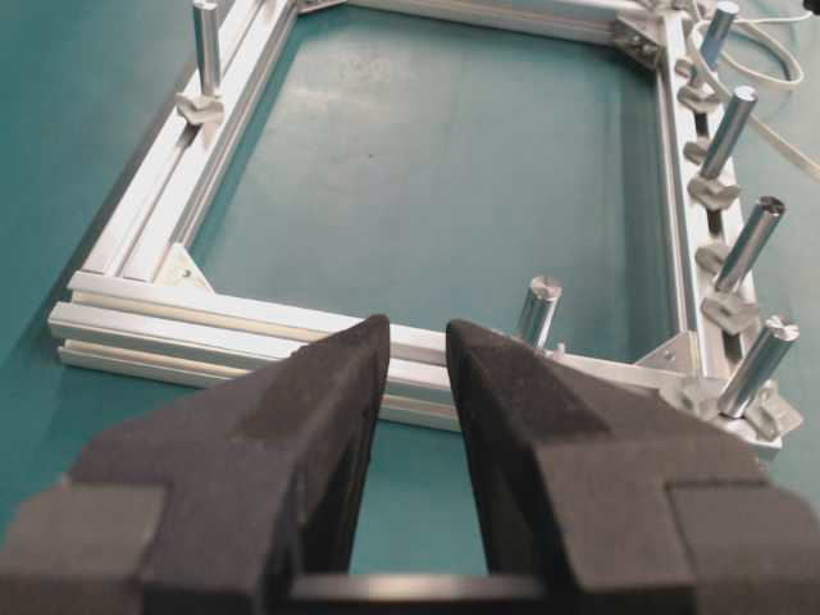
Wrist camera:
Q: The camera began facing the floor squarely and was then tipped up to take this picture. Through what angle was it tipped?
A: Approximately 41 degrees
